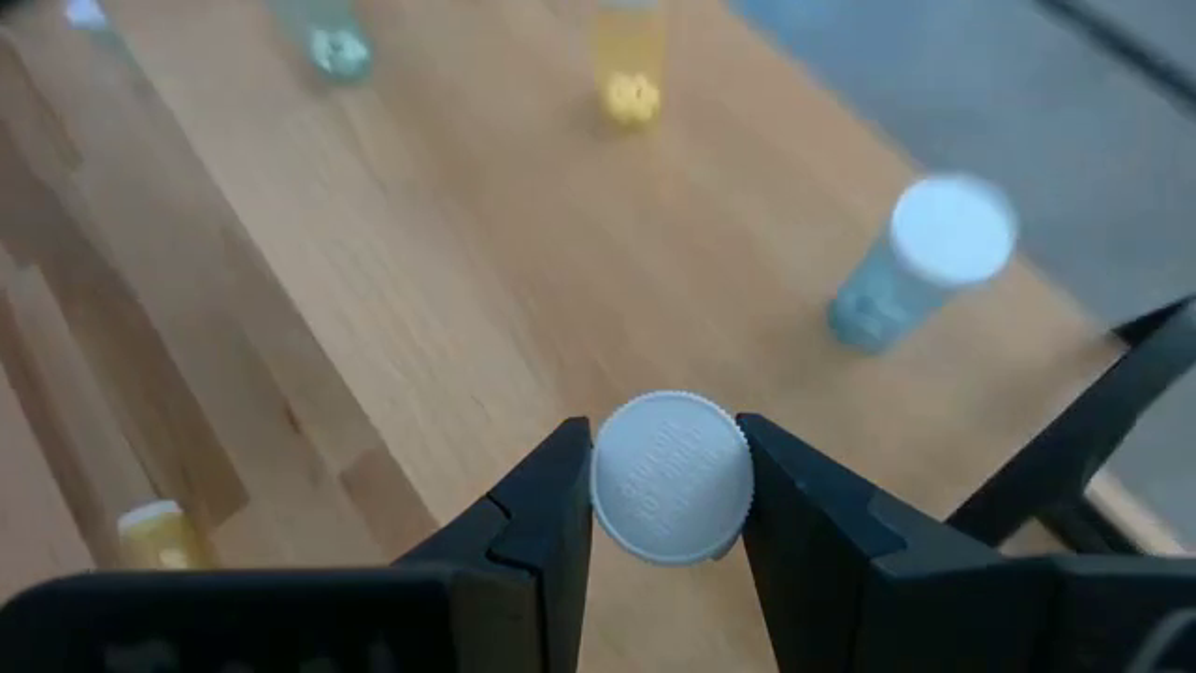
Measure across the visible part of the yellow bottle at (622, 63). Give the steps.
Real size ~ 2.2 cm
Endpoints: (595, 63), (662, 63)
Size in pixels = 662 - 595 = 67 px
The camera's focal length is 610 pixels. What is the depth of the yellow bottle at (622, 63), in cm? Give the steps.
Depth = focal length * real size / size in pixels = 610 * 2.2 / 67 = 20.0 cm
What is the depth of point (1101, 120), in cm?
131.3
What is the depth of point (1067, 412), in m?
0.155
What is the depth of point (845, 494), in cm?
7.4
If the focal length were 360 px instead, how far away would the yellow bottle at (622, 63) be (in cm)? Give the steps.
Depth = focal length * real size / size in pixels = 360 * 2.2 / 67 = 11.8 cm
